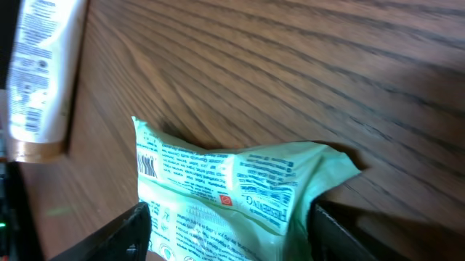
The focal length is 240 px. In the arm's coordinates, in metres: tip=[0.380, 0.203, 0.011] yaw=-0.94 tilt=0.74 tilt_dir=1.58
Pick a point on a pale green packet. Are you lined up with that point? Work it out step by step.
Pale green packet: at (232, 174)
Spot straight below the gripper: (236, 212)
Offset right in the picture ≈ -0.001 m
Offset up in the picture ≈ 0.016 m
Picture right, in the arm's axes = (cos(yaw), sin(yaw)) = (cos(-0.94), sin(-0.94)) = (0.590, -0.808)
Picture up, in the arm's axes = (-sin(yaw), cos(yaw)) = (0.808, 0.590)
Move = offset right × picture right + offset up × picture up = -0.001 × (0.590, -0.808) + 0.016 × (0.808, 0.590) = (0.012, 0.010) m
New position = tip + move = (0.380, 0.203) + (0.012, 0.010) = (0.392, 0.213) m
Length of the move = √(0.012² + 0.010²) = 0.016 m
Lined up (within 0.02 m)? 0.016 < 0.02, so yes
